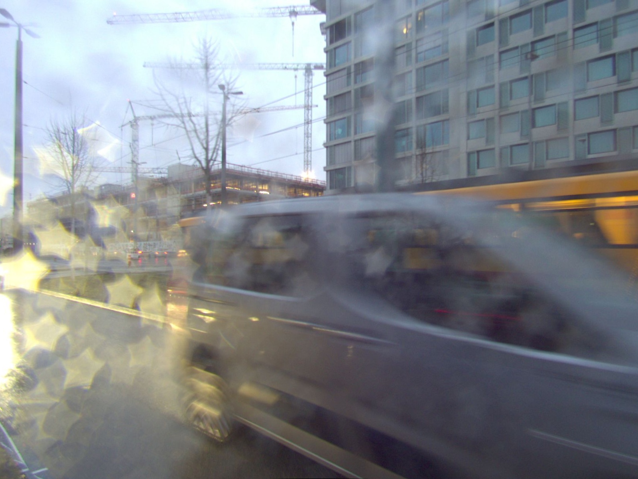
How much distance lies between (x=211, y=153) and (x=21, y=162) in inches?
633

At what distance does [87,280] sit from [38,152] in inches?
220

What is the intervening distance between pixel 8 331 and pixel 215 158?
5141 millimetres

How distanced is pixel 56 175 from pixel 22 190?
5.35 metres

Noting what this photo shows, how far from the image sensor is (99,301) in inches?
398

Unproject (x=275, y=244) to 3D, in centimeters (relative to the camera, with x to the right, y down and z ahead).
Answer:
(-29, 3, 262)

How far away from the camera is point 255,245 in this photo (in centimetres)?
272

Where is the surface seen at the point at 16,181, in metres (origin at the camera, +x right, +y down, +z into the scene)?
(-14.89, -2.77, 19.77)

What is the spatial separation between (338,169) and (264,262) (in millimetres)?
48838

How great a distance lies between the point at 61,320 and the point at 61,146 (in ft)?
35.7

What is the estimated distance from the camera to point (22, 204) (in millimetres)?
20029

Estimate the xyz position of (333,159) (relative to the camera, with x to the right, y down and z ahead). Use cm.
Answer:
(185, -1008, 5131)

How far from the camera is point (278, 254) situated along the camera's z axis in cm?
264

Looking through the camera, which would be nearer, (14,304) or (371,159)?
(14,304)

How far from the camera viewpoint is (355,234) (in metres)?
2.08

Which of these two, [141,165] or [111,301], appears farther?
[141,165]

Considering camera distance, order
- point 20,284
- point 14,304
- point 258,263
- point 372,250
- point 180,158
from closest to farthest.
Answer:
point 372,250
point 258,263
point 180,158
point 14,304
point 20,284

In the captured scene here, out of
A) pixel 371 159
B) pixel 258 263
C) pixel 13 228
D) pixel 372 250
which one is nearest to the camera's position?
pixel 372 250

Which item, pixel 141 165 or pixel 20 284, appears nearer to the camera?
pixel 20 284

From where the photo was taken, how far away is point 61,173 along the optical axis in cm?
1641

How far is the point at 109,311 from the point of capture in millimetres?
9284

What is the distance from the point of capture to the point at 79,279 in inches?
743

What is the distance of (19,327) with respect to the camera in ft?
25.0
